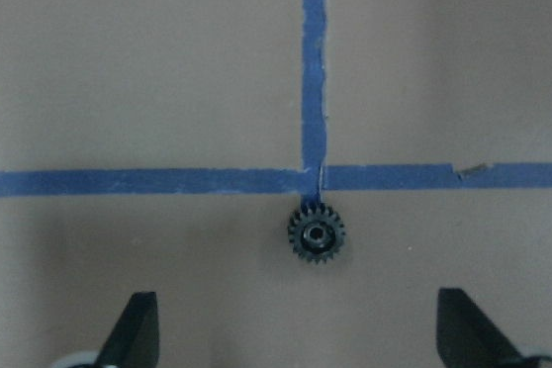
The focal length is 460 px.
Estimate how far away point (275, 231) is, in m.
0.184
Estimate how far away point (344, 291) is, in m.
0.186
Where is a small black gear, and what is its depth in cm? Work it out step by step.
Pixel: (317, 231)
Opposite edges: (316, 204), (316, 262)
Span in pixels = 262 - 204 = 58 px
Physical span ≈ 2.3 cm
Depth = focal length × physical span / span in pixels = 460 × 2.3 / 58 = 18.2 cm
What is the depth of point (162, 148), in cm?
18.1
